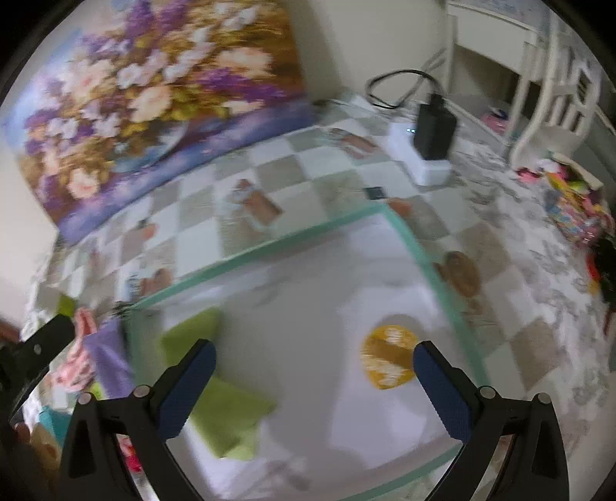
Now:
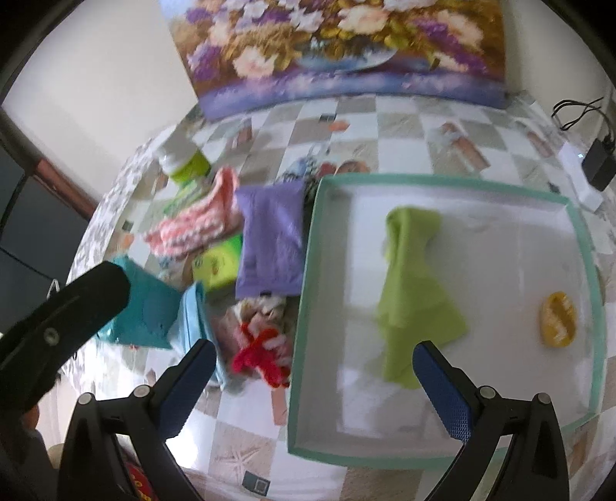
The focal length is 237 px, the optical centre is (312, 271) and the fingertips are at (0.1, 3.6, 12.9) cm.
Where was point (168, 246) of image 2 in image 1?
[71, 385]
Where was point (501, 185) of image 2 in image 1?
[281, 240]
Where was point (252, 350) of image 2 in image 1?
[134, 457]
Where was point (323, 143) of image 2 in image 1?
[141, 256]
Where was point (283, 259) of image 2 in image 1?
[127, 385]
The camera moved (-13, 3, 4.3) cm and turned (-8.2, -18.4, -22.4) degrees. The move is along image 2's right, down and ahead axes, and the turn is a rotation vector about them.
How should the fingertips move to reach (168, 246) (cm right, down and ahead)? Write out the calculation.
In image 1: (71, 385)
Lens distortion: too large to triangulate
Estimated depth ≈ 24.0 cm
Right of the camera ≈ -16.9 cm
Down from the camera ≈ -2.9 cm
Offset = (right, down, depth) − fingertips = (-16.9, -2.9, 24.0) − (0.1, 3.6, 12.9) = (-17.0, -6.5, 11.1) cm
Between the fingers? no
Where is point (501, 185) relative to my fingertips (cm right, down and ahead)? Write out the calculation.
In image 1: (281, 240)
Lens distortion: too large to triangulate
Estimated depth ≈ 16.5 cm
Right of the camera ≈ 18.4 cm
Down from the camera ≈ -8.4 cm
Offset = (right, down, depth) − fingertips = (18.4, -8.4, 16.5) − (0.1, 3.6, 12.9) = (18.3, -12.0, 3.6) cm
Between the fingers? no
